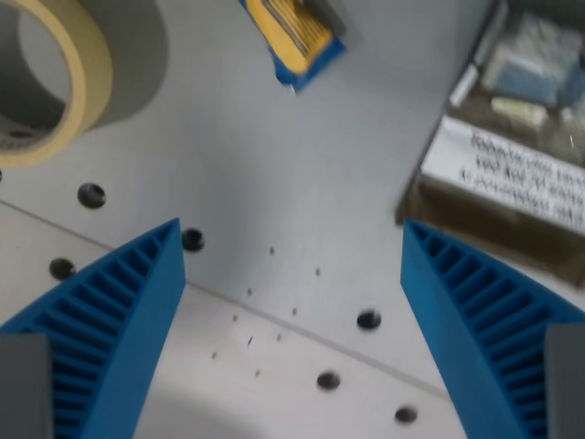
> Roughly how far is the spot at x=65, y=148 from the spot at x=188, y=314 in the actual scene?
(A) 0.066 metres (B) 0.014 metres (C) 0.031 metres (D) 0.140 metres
D
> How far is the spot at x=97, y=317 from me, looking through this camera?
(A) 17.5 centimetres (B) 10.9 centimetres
B
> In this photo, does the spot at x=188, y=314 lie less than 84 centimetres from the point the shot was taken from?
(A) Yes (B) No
A
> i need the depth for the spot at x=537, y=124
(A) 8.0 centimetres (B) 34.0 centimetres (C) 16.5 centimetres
B
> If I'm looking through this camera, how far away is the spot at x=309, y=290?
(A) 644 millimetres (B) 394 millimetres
B
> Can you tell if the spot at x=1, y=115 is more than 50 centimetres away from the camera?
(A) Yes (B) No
B
